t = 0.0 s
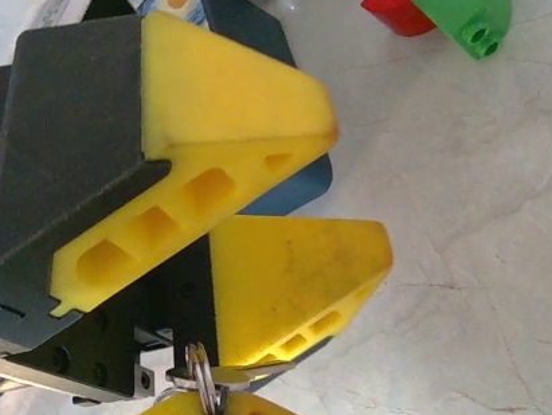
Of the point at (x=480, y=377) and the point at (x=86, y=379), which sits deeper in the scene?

The point at (x=480, y=377).

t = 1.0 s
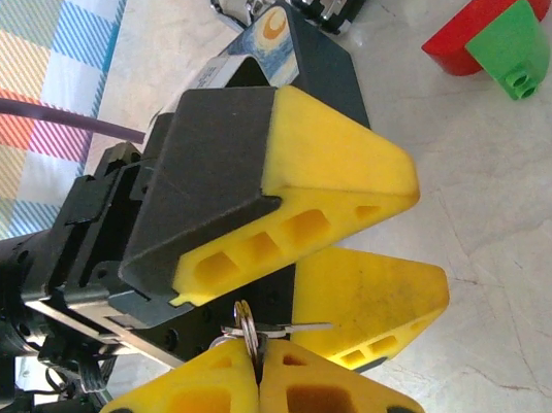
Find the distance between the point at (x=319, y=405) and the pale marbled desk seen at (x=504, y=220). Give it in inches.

7.6 in.

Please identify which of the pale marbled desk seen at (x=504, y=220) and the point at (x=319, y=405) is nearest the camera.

The point at (x=319, y=405).

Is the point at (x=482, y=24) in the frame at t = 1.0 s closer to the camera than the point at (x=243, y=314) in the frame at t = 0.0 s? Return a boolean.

False

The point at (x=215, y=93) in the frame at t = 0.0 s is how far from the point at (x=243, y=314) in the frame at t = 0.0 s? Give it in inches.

3.4 in.

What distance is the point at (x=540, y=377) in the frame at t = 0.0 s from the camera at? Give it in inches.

8.6 in.

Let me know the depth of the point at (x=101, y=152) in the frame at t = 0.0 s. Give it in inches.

3.4 in.

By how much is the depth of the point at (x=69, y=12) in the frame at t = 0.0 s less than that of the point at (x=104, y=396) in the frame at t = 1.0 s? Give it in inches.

12.6 in.

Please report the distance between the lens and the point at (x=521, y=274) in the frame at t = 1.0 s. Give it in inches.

8.4 in.

